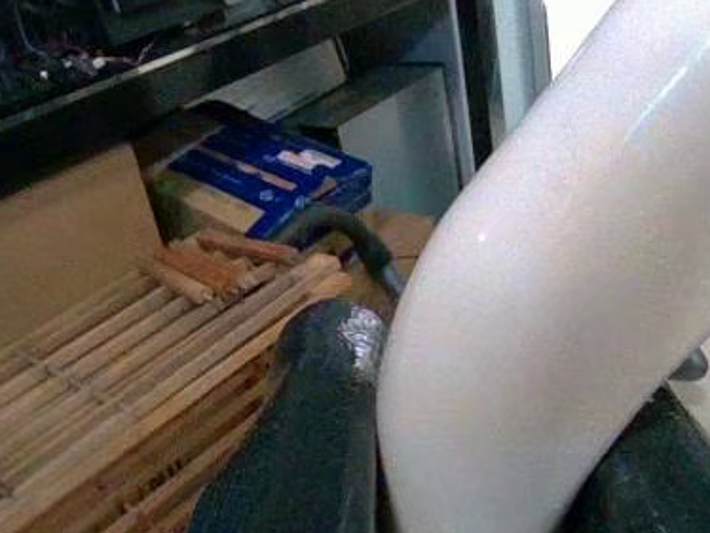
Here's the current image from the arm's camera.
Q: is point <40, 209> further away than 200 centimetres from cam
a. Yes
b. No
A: b
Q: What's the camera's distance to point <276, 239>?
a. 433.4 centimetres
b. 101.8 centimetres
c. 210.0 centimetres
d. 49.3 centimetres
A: b
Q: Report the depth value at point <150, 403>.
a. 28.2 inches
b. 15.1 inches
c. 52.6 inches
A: a
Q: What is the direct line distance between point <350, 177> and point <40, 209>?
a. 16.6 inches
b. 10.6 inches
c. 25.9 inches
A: a
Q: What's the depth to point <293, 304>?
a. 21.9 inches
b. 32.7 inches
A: b
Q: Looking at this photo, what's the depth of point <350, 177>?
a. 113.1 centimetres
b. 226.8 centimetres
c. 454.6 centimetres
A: a
